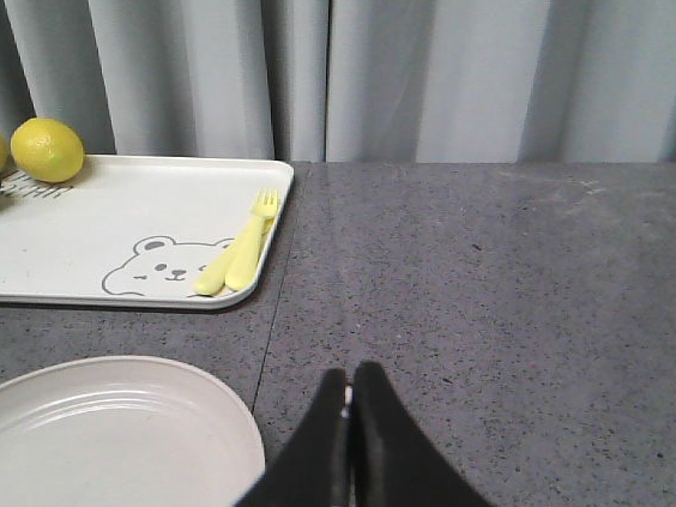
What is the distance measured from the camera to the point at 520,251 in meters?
0.529

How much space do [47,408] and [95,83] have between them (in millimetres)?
465

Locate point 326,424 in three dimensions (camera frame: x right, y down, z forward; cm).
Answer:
(-0.2, 2.6, 8.9)

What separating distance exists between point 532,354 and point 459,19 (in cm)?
38.7

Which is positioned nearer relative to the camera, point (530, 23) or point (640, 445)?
point (640, 445)

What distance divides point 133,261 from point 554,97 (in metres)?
0.493

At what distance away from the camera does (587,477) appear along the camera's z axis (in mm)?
327

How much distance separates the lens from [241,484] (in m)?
0.314

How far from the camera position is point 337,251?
532 millimetres

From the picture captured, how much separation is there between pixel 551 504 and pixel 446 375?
105 millimetres

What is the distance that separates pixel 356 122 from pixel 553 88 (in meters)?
0.227

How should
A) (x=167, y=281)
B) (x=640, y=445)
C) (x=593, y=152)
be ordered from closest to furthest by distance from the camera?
(x=640, y=445) < (x=167, y=281) < (x=593, y=152)

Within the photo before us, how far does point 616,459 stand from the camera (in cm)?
33.6

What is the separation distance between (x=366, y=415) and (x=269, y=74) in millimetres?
633

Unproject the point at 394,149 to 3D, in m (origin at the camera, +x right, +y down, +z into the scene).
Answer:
(0.069, -0.127, 0.716)

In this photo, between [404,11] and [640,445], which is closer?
[640,445]

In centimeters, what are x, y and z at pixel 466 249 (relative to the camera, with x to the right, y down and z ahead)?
(11.6, -0.3, 53.0)

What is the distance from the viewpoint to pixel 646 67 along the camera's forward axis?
25.34 inches

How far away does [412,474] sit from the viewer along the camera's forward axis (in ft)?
0.248

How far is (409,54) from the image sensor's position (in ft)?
2.162

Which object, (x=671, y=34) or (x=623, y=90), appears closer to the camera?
(x=671, y=34)

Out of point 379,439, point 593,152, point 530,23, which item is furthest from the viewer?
point 593,152

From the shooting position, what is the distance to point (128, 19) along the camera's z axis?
64.0 cm
